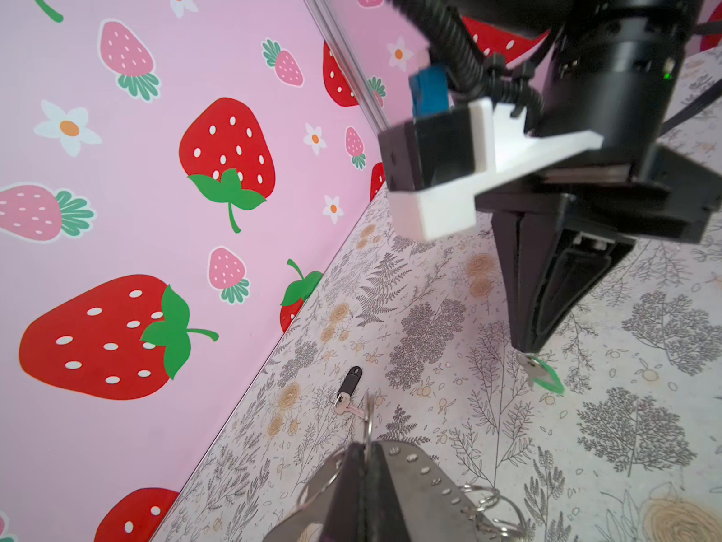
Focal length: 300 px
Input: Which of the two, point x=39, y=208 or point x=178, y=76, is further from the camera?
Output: point x=178, y=76
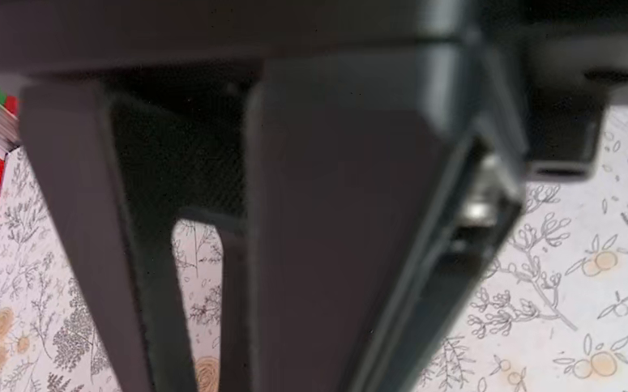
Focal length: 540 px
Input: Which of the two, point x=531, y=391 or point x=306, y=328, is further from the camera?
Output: point x=531, y=391
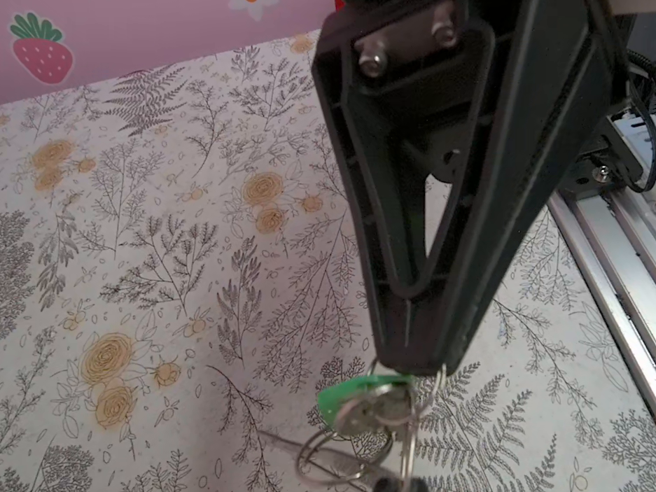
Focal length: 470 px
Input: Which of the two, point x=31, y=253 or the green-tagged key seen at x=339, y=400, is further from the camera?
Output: point x=31, y=253
